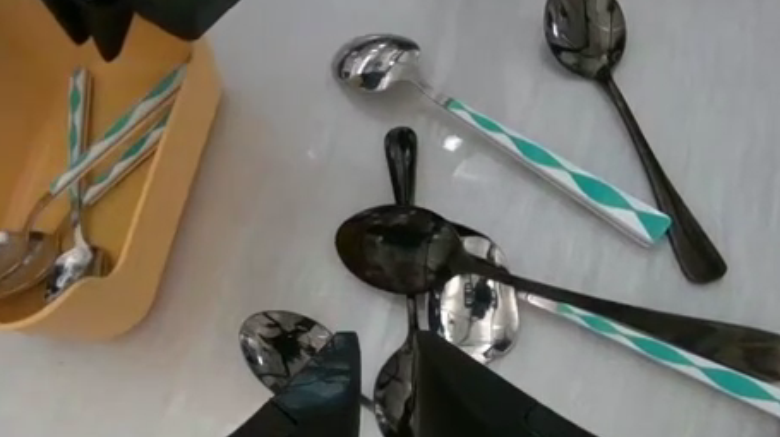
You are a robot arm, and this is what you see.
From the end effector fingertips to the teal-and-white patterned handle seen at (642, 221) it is 8.2 inches.
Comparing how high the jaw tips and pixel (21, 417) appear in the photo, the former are higher.
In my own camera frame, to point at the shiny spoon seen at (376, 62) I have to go up.
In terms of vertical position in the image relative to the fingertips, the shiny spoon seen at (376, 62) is further up.
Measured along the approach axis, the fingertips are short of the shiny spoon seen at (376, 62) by 9.7 inches.
